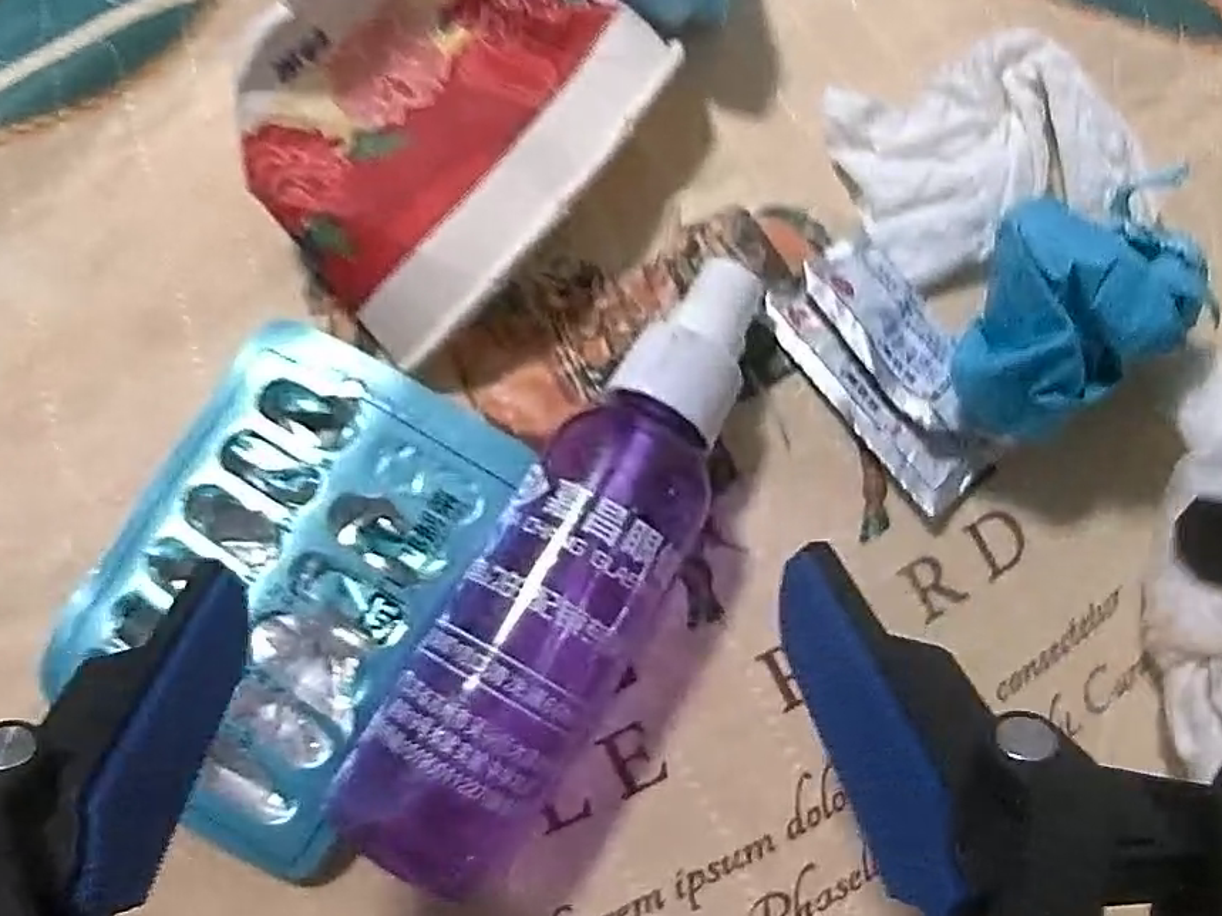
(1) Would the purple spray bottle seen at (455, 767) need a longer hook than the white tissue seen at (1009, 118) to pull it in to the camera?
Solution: no
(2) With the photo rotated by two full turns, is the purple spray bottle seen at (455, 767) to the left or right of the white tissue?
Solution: left
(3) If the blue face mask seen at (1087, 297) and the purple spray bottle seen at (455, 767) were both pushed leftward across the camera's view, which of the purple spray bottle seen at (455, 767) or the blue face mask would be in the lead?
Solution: the purple spray bottle
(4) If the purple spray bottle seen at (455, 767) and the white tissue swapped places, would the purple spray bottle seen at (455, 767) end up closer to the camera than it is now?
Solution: no
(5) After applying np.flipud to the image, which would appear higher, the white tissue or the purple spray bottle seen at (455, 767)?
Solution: the purple spray bottle
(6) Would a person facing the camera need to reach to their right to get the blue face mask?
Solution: no
